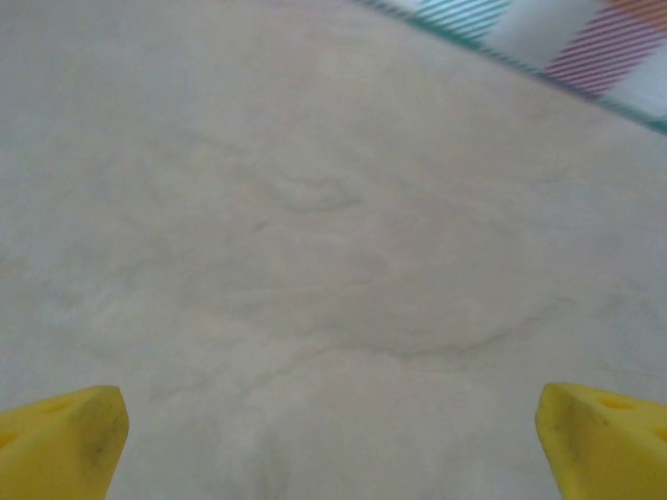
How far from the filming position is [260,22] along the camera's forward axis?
0.376 m

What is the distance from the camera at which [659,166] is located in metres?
0.471

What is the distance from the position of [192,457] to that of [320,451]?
7.4cm

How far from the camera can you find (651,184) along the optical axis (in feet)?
1.481

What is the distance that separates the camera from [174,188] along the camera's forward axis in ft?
0.937

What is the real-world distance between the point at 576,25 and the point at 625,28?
0.164 feet

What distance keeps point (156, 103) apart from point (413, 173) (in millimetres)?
214

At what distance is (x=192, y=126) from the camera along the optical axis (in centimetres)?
31.0

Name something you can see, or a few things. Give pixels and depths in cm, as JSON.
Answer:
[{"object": "table", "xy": [314, 208], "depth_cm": 31.2}]

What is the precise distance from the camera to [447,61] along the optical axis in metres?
0.433

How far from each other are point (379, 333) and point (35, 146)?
0.264 metres

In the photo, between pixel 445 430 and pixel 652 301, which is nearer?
pixel 445 430

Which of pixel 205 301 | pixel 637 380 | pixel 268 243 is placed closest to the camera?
pixel 205 301

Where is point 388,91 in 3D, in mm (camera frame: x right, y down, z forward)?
(58, -152, 388)

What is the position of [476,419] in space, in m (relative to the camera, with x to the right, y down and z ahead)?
(0.104, 0.117, 0.282)

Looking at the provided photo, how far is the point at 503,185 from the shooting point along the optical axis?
38.2 cm

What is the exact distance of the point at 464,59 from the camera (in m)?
0.443

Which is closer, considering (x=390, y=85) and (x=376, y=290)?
(x=376, y=290)
